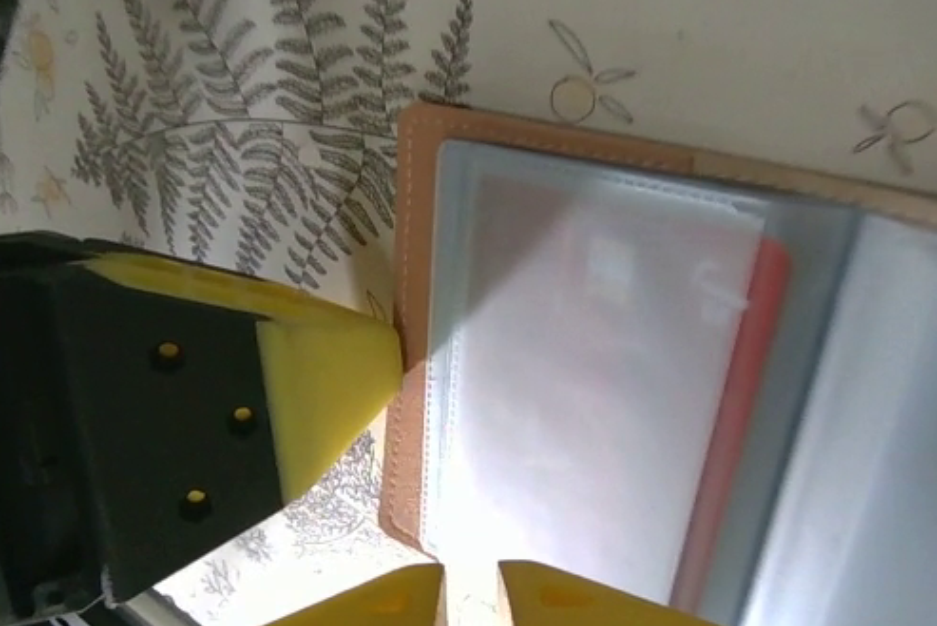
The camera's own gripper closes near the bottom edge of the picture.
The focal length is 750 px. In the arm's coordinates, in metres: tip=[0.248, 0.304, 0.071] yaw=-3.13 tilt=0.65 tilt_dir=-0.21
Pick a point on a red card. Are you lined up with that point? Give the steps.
Red card: pixel (742, 383)
Where the gripper would land if it went straight down: (631, 451)
Offset right in the picture: about 0.017 m
Offset up in the picture: about 0.017 m
Picture right, in the arm's axes = (cos(yaw), sin(yaw)) = (cos(-3.13), sin(-3.13)) = (-1.000, -0.012)
Picture up, in the arm's axes = (-sin(yaw), cos(yaw)) = (0.012, -1.000)
Move = offset right * picture right + offset up * picture up = 0.017 * (-1.000, -0.012) + 0.017 * (0.012, -1.000) = (-0.017, -0.017) m
New position = tip + move = (0.248, 0.304) + (-0.017, -0.017) = (0.231, 0.287) m
Distance to move = sqrt((-0.017)^2 + (-0.017)^2) = 0.024 m
Lined up (within 0.02 m)? 0.024 >= 0.02, so no
